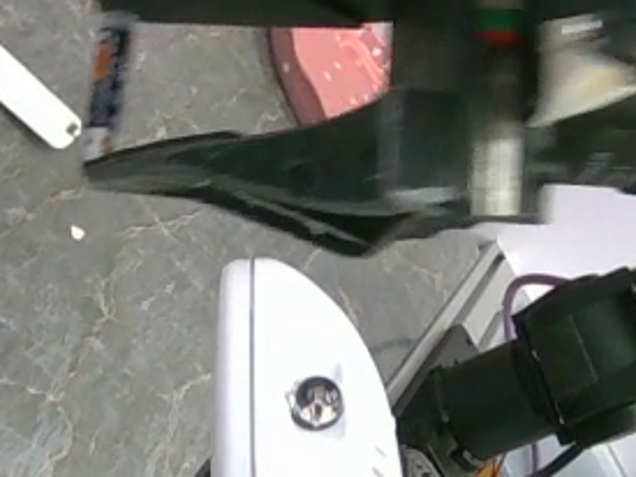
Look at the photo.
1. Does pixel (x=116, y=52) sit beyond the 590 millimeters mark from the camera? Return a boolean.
False
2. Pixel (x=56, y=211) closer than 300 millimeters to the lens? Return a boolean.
False
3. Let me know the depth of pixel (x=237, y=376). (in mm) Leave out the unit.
92
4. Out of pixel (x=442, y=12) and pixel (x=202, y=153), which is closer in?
pixel (x=442, y=12)
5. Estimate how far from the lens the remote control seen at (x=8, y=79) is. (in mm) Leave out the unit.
370
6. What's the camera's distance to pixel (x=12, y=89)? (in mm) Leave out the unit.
370
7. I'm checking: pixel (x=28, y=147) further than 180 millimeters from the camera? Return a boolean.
True
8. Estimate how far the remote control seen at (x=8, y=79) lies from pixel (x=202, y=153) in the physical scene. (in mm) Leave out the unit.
184
